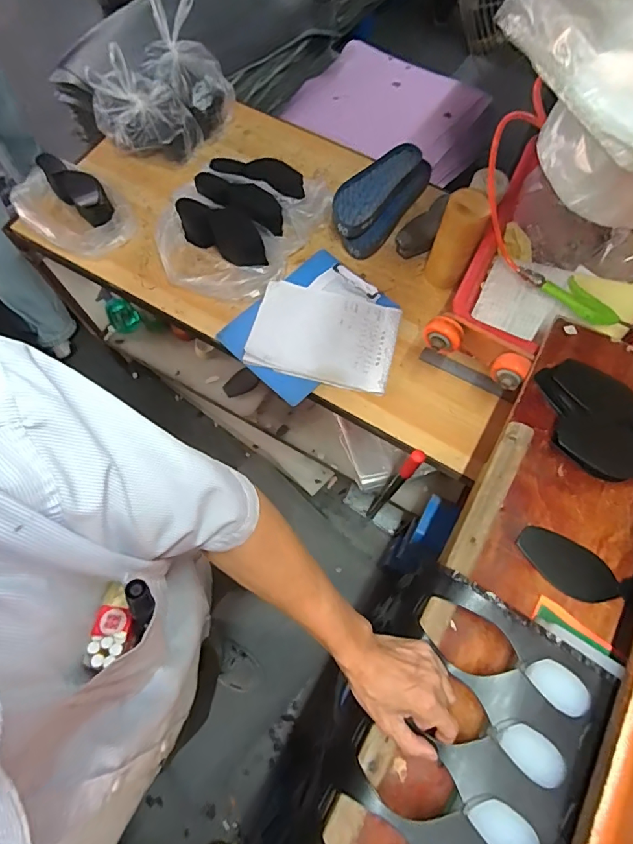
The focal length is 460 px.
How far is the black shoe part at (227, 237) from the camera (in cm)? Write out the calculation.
Opposite edges: (175, 206), (265, 251)
Real size ≈ 21.5 cm
Apparent size = √((265 - 175)² + (251 - 206)²) = 101 px
Depth = focal length × real size / apparent size = 460 × 21.5 / 101 = 97.9 cm
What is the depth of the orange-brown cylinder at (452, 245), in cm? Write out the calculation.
Opposite edges: (476, 189), (439, 289)
Real size ≈ 20.6 cm
Apparent size = √((476 - 439)² + (289 - 189)²) = 107 px
Depth = focal length × real size / apparent size = 460 × 20.6 / 107 = 88.6 cm
